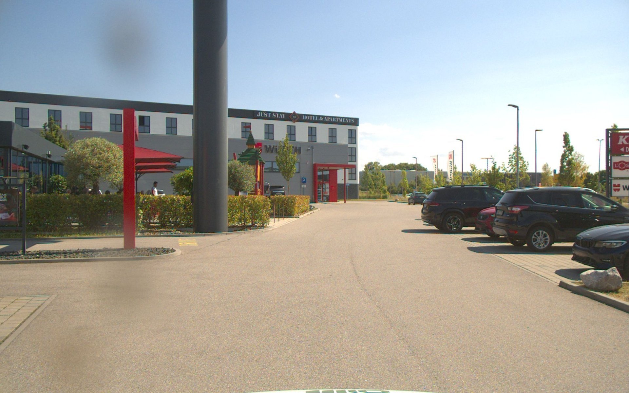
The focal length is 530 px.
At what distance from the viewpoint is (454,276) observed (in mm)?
9788

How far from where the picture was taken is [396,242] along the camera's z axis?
16.2 meters

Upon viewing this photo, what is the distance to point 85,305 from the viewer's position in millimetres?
7182

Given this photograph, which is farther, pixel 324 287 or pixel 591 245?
pixel 591 245

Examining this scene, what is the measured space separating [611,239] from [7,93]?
81.3m

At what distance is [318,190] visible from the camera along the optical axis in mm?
60699

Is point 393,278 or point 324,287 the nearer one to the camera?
point 324,287

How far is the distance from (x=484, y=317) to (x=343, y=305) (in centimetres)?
184

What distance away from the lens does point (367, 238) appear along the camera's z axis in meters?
17.2

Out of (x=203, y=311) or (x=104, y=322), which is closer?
(x=104, y=322)

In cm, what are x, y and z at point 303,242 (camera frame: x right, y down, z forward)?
(-47, 139, 1564)

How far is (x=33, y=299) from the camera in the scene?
756 centimetres

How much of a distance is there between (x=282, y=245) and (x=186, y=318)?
27.4 ft

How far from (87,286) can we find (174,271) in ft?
5.98

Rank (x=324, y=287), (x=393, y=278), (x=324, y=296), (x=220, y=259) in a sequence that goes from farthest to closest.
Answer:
(x=220, y=259)
(x=393, y=278)
(x=324, y=287)
(x=324, y=296)

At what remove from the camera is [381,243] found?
51.1ft

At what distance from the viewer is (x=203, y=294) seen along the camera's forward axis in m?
7.86

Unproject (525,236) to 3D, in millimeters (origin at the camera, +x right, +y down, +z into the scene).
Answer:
(5782, 1161, 14846)

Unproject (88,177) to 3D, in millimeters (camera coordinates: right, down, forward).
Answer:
(-8132, -529, 18608)

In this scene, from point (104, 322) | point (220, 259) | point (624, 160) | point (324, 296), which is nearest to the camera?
point (104, 322)

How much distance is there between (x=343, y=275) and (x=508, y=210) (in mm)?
6970

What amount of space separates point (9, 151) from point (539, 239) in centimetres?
1867

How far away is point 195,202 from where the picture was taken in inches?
733
